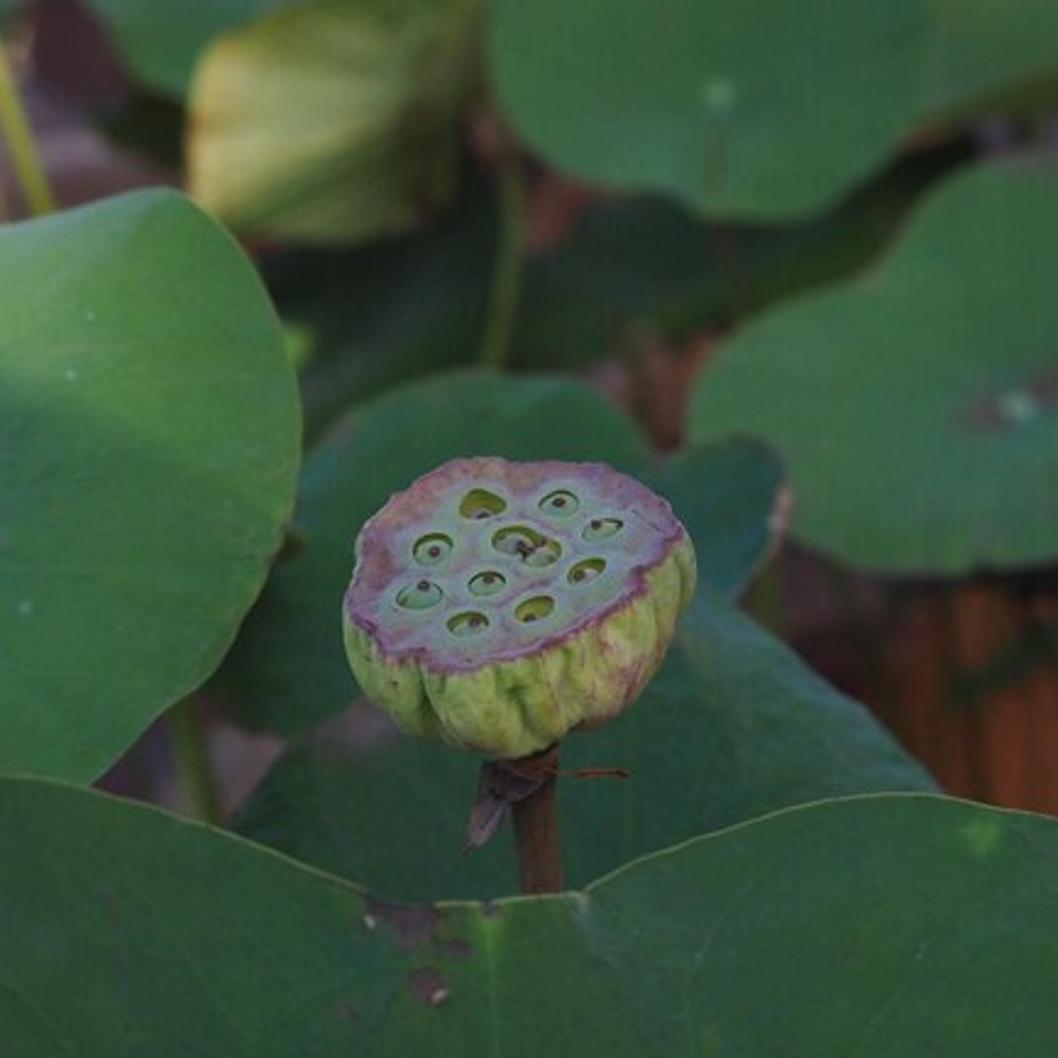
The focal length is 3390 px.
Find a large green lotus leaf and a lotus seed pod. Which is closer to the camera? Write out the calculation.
Large green lotus leaf: at (668, 748), depth ≈ 92.8 cm
Lotus seed pod: at (514, 602), depth ≈ 73.8 cm
Comparison: 73.8 < 92.8
Closer to the camera: lotus seed pod
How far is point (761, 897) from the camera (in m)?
0.77
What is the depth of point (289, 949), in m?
0.76
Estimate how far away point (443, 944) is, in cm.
76.1
